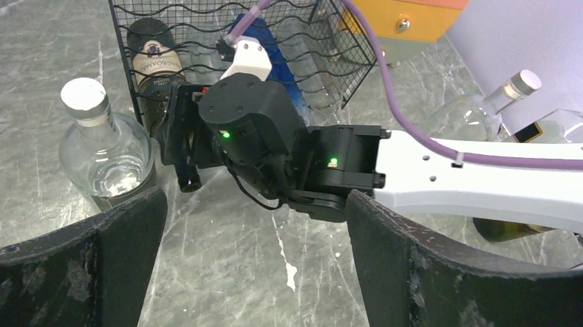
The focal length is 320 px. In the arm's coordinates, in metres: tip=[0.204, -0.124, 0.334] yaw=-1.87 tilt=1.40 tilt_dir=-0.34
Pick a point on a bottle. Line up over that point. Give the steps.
Bottle: at (105, 147)
Spot straight below the gripper: (201, 281)
Gap right in the image ≈ -0.117 m
Gap up in the image ≈ 0.097 m
Image right, in the arm's axes = (cos(yaw), sin(yaw)) = (cos(-1.87), sin(-1.87)) = (-0.295, -0.956)
Image up, in the arm's axes = (-sin(yaw), cos(yaw)) = (0.956, -0.295)
Move = gap right × image right + gap up × image up = -0.117 × (-0.295, -0.956) + 0.097 × (0.956, -0.295) = (0.127, 0.083) m
Goal = tip + move = (0.204, -0.124) + (0.127, 0.083) = (0.331, -0.041) m
Distance to move = √(0.127² + 0.083²) = 0.152 m
Lined up already (within 0.02 m)? 0.152 ≥ 0.02, so no
